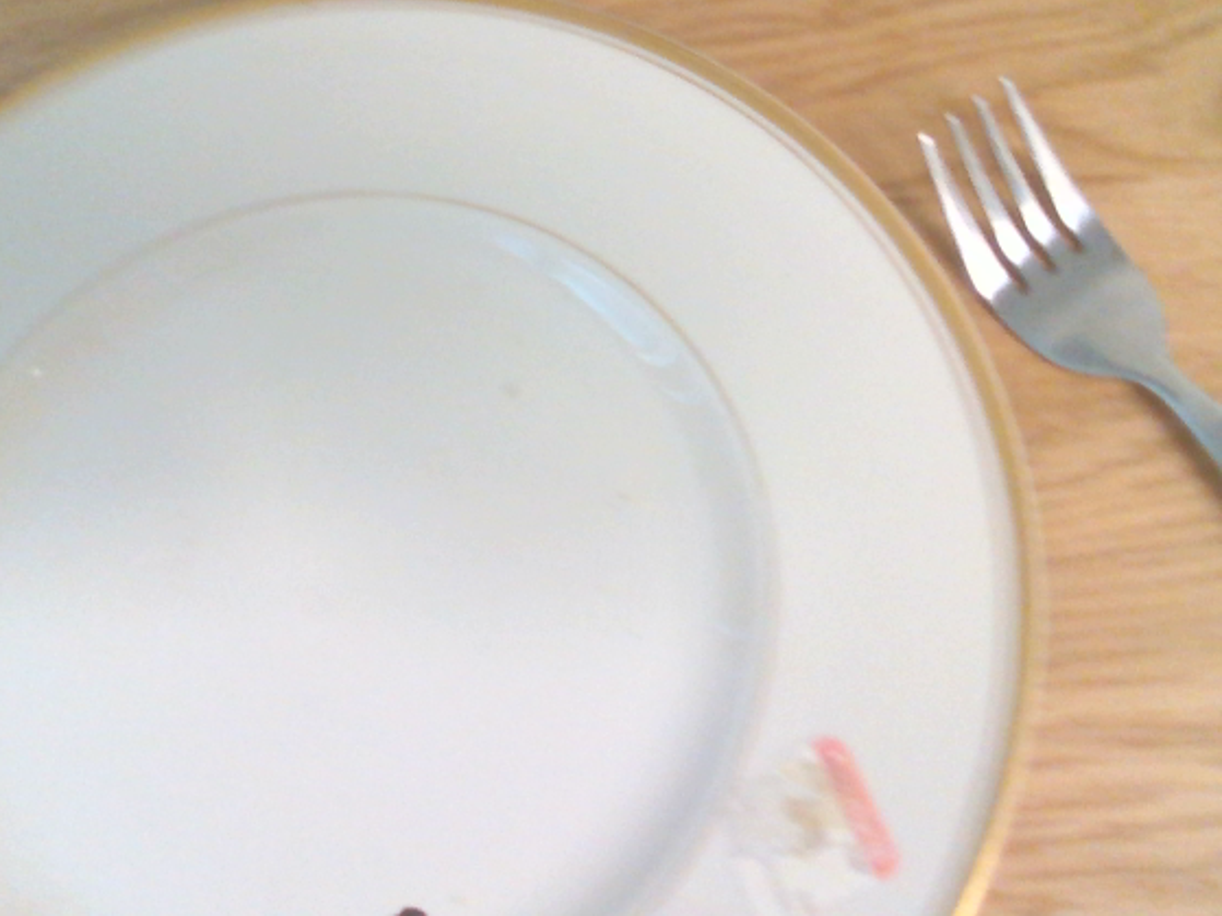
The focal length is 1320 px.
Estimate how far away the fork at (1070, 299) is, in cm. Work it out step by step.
Real size ≈ 2.8 cm
Edges: (1017, 336), (1129, 260)
Apparent size = √((1129 − 1017)² + (336 − 260)²) = 135 px
Distance = focal length × real size / apparent size = 1320 × 2.8 / 135 = 27.4 cm
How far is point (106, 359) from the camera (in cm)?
26.9
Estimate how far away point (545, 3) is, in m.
0.27
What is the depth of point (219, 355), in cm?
27.0
